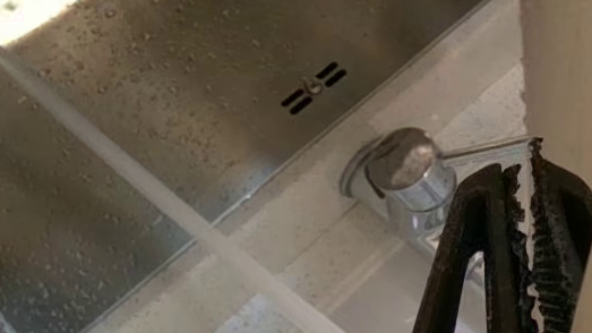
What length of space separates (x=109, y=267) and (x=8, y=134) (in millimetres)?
116

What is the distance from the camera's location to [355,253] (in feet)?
1.752

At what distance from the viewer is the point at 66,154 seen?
1.655 ft

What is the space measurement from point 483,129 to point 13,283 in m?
0.349

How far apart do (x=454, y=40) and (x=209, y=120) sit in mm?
177

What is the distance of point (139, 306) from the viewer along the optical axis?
1.486ft

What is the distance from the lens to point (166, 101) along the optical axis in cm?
51.5

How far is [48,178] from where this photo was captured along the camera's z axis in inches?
19.59

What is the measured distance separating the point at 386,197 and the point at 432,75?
0.354 feet

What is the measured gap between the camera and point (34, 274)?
470mm

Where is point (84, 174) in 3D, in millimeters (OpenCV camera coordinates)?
(-129, 7, 497)

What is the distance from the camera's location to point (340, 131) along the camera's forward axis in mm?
493

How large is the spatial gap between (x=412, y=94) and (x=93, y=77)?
0.695ft

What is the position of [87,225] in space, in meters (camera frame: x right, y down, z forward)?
(-0.123, 0.037, 0.480)

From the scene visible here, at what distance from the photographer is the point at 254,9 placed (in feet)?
1.776

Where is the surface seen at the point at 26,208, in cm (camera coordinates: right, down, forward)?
(-16.0, 2.7, 49.0)

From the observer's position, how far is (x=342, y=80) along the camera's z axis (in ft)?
1.671
